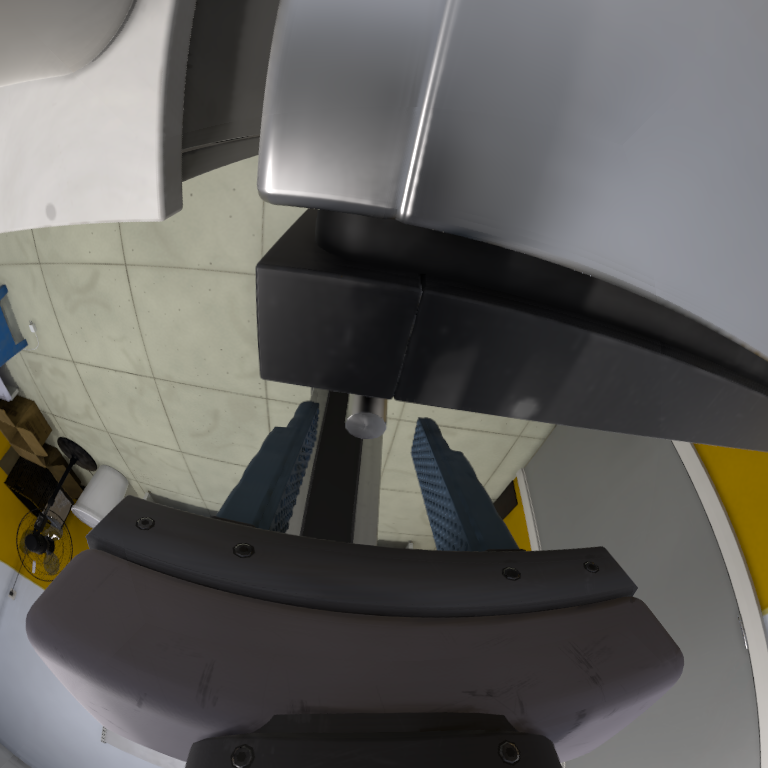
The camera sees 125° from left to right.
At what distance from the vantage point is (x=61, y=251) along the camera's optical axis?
0.90 m

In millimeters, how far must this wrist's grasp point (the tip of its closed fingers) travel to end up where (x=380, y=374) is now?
91

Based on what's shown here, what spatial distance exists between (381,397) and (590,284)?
0.09 metres

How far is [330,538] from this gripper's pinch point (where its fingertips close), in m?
0.58

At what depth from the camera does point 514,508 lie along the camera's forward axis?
1.63 metres

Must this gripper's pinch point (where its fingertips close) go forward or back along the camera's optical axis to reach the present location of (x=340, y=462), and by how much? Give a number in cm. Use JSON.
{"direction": "forward", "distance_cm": 63.6}

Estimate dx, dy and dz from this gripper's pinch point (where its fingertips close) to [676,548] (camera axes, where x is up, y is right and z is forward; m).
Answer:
(-0.414, 0.793, 0.436)

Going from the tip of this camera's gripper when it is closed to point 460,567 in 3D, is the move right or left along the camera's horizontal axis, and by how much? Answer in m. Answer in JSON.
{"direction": "right", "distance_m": 0.027}

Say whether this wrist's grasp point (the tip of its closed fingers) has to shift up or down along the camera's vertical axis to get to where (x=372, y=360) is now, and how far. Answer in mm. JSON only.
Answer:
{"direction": "up", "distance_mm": 34}

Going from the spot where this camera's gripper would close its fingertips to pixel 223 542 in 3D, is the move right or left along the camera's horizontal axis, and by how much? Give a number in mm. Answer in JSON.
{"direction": "left", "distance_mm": 23}

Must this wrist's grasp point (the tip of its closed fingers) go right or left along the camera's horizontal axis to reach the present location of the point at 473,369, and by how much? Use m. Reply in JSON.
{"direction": "right", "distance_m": 0.041}

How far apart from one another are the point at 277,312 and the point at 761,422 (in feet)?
0.93

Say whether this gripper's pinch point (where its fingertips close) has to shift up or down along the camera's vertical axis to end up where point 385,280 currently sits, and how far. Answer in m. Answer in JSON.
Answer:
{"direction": "up", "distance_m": 0.056}

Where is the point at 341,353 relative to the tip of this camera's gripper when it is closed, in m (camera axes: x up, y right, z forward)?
(0.036, -0.004, -0.091)

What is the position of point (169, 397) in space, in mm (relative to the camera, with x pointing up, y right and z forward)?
(-61, -976, 1404)

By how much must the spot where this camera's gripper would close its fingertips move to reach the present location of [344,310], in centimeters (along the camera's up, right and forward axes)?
(4.8, -0.1, -10.2)

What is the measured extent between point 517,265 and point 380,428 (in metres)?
0.11

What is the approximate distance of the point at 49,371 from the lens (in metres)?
1.33

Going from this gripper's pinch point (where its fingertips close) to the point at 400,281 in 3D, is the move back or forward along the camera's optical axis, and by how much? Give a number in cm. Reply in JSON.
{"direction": "back", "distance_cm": 10.6}

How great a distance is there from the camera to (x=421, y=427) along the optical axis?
0.19 metres
